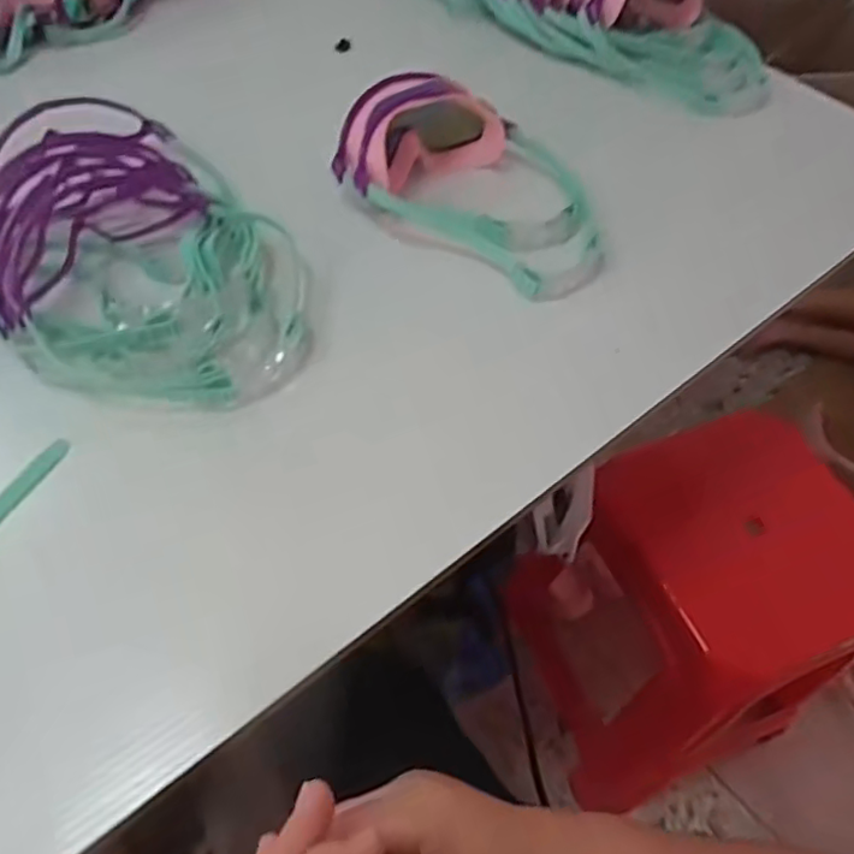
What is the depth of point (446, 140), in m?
0.512
